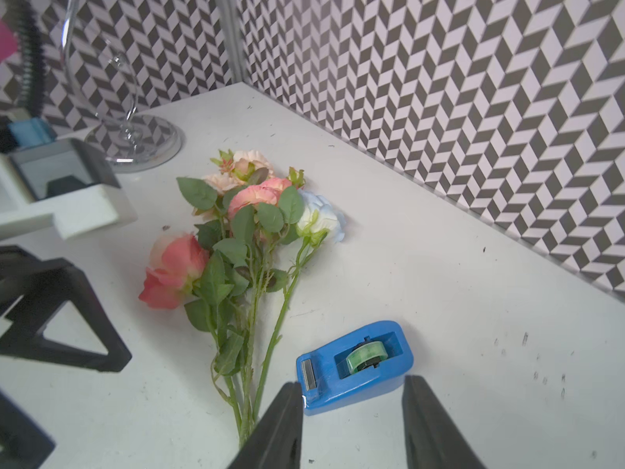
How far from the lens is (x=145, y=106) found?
66.2cm

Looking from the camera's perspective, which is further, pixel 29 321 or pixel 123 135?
pixel 123 135

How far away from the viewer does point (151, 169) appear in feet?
1.562

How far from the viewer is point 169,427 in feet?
0.798

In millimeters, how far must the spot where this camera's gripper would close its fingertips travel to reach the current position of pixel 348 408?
212

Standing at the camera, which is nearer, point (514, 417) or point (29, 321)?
point (29, 321)

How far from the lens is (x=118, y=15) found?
1.801 ft

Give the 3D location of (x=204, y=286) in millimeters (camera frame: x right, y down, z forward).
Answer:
(-122, 56, 303)

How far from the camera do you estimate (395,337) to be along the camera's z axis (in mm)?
273

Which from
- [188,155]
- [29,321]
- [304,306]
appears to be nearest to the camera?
[29,321]

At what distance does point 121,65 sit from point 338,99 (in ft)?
1.569

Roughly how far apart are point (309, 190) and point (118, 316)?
322 mm

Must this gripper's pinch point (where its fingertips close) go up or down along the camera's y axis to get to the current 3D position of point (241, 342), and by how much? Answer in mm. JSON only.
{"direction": "down", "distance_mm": 57}

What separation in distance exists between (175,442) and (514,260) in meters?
0.496

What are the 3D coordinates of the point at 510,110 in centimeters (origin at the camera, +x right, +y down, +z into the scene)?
(27.9, -16.2, 36.1)

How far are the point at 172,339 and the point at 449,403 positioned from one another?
304mm

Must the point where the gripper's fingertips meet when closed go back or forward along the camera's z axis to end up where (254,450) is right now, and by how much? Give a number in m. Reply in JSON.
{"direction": "back", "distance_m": 0.033}

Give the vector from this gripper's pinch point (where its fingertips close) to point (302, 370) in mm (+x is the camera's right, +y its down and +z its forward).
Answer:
(-18, 74, 166)

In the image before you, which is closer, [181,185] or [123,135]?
[181,185]

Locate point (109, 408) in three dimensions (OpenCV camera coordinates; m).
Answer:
(-0.189, 0.151, 0.250)

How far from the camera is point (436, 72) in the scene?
0.403 metres

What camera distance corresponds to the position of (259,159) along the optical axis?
489 millimetres

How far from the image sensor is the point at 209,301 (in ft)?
0.982

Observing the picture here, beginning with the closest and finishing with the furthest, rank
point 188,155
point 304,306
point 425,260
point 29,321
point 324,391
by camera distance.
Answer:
point 29,321
point 324,391
point 304,306
point 425,260
point 188,155

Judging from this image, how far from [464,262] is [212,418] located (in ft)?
1.270

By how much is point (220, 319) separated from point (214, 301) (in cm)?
2.0

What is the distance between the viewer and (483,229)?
1.464 ft
